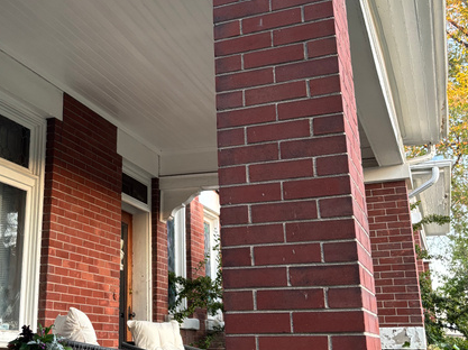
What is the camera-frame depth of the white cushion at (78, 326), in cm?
443.0
